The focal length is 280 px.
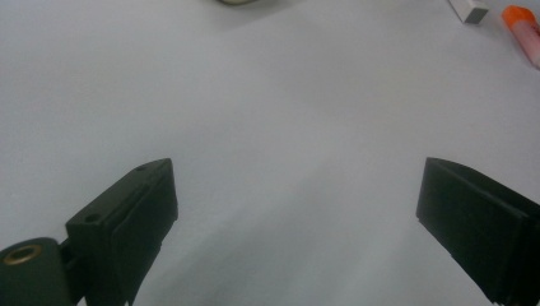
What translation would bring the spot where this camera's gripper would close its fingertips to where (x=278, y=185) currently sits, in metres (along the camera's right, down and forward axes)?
(-0.005, 0.010, 0.041)

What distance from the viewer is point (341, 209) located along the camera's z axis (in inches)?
5.92

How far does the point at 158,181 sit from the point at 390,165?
0.143 metres

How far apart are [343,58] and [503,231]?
0.674 ft

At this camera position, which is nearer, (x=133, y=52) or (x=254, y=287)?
(x=254, y=287)

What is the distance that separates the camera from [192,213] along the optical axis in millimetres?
138

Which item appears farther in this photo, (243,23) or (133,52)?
(243,23)

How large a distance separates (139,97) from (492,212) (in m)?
0.188

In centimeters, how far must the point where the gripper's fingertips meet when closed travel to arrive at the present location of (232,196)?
4.7

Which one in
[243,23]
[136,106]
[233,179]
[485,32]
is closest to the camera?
[233,179]

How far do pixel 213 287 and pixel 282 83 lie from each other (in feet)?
0.478

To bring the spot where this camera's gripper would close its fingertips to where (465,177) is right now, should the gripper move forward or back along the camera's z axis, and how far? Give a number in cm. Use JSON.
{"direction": "back", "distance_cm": 3.9}

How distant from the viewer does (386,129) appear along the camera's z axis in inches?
7.59

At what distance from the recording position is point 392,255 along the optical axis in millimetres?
138

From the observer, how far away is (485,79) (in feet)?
0.818

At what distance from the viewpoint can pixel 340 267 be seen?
0.432 ft

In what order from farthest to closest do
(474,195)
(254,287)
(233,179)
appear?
(233,179) → (254,287) → (474,195)

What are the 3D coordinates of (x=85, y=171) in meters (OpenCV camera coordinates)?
(-0.097, 0.010, 0.144)

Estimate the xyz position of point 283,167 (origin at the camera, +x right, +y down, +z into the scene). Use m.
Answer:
(0.008, 0.008, 0.162)

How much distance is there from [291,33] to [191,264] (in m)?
0.213

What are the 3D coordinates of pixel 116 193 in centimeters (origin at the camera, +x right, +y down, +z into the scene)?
(-3.9, 1.0, 7.0)

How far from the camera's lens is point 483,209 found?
0.220 feet

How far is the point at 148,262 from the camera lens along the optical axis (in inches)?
2.90

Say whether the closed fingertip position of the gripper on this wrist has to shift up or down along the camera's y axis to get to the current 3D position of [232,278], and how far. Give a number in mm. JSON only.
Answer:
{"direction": "down", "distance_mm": 48}

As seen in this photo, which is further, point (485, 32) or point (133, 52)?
point (485, 32)

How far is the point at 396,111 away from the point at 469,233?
151mm

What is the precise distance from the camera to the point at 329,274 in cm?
12.9
